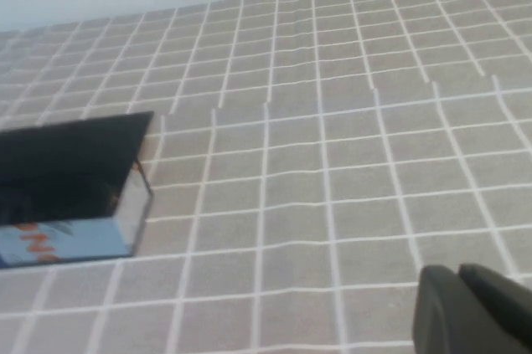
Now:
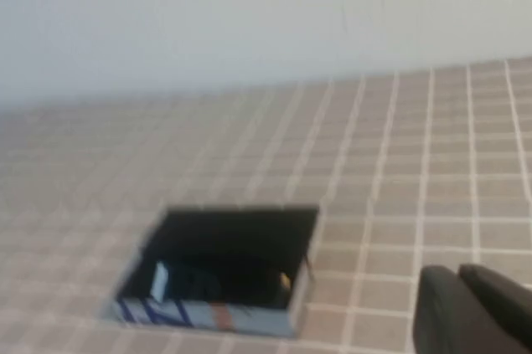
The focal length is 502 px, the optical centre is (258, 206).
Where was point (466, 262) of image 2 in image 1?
[314, 154]
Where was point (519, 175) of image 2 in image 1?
[363, 73]
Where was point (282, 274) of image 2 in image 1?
[106, 180]
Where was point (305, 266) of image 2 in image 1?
[139, 176]
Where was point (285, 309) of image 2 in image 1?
[111, 216]
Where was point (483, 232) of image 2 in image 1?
[329, 124]
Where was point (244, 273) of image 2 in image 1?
[59, 186]
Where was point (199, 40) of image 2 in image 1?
out of view
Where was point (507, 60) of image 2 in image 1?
out of view
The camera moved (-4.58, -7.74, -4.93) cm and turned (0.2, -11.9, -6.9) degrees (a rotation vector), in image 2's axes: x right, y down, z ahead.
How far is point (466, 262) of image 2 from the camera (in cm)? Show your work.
In image 1: (314, 154)
Lens distortion: small
With the camera's turn undone = (314, 154) rotated by (-0.2, 11.9, 6.9) degrees = (430, 167)
Parallax in y = 167 - 262 = -95 px
Pixels from centre = 167 - 206 = -39 px
Depth = (focal length · move down - pixels from centre · move ahead) / parallax = (502 · (-7.74) - (-39) · (-4.93)) / (-95) = (-3885.48 - 192.27) / (-95) = -4077.75 / (-95) = 42.9 cm
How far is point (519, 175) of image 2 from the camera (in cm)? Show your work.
In image 1: (363, 73)
Lens distortion: small
With the camera's turn undone = (363, 73) rotated by (-0.2, 11.9, 6.9) degrees = (495, 86)
Parallax in y = 86 - 175 = -89 px
Pixels from centre = 86 - 206 = -120 px
Depth = (focal length · move down - pixels from centre · move ahead) / parallax = (502 · (-7.74) - (-120) · (-4.93)) / (-89) = (-3885.48 - 591.6) / (-89) = -4477.08 / (-89) = 50.3 cm
